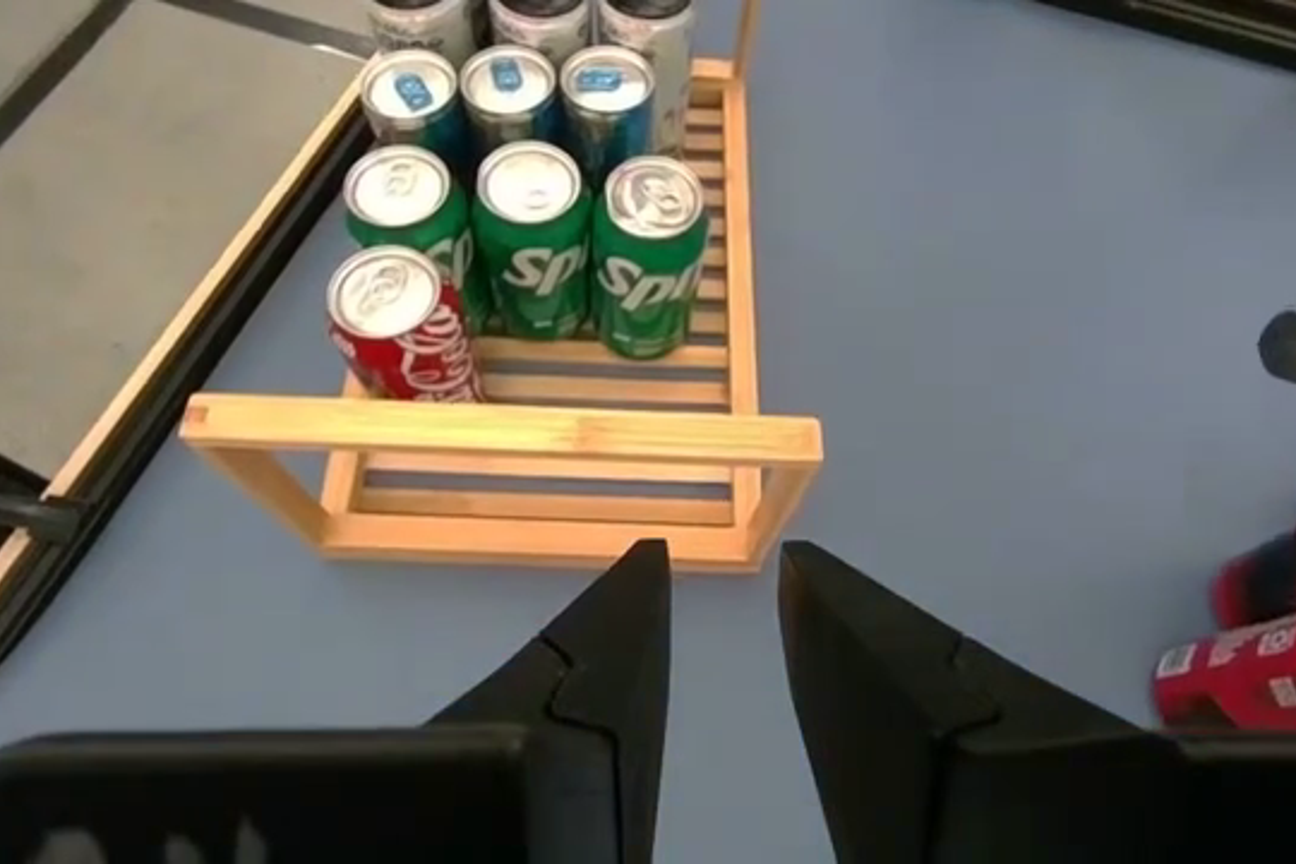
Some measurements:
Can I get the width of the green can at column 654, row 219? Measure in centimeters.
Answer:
5.9
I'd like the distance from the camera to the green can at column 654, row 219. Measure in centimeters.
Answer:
40.6
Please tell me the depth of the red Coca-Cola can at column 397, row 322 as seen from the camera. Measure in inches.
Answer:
14.8
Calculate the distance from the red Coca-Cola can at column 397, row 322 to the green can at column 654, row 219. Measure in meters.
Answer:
0.141
